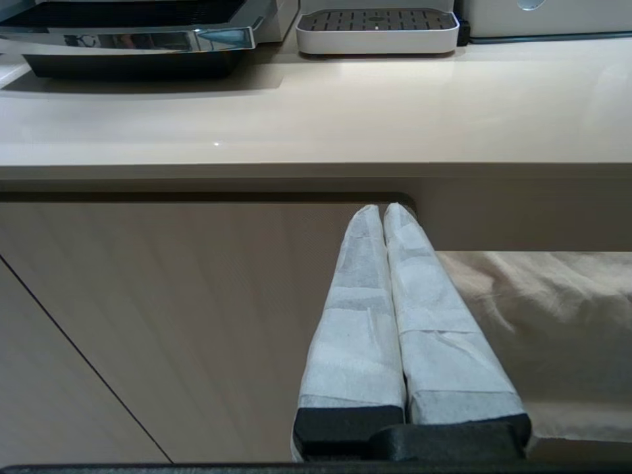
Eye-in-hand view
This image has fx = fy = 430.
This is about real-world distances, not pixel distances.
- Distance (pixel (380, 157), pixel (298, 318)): 21.4 cm
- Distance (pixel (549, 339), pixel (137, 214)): 61.2 cm
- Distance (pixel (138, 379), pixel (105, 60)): 40.7 cm
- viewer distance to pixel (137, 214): 39.0 cm
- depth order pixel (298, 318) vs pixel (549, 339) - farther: pixel (549, 339)
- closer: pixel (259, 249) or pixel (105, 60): pixel (259, 249)
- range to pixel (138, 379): 60.3 cm
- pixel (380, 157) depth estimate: 34.0 cm
